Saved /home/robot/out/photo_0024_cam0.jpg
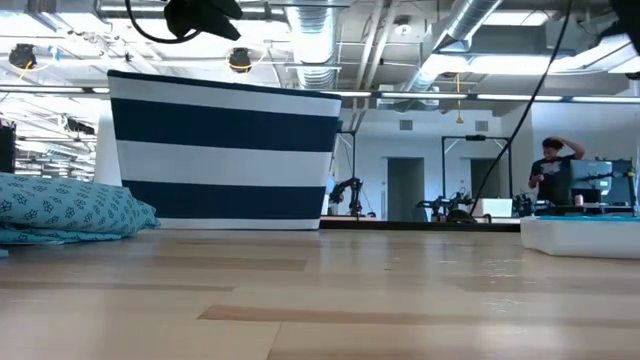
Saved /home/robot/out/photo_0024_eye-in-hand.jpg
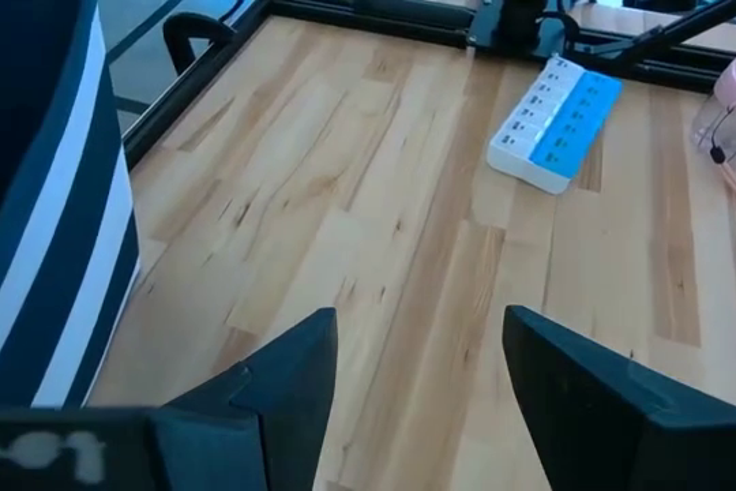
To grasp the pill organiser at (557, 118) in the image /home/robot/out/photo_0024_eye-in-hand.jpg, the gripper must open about 9.2 centimeters.
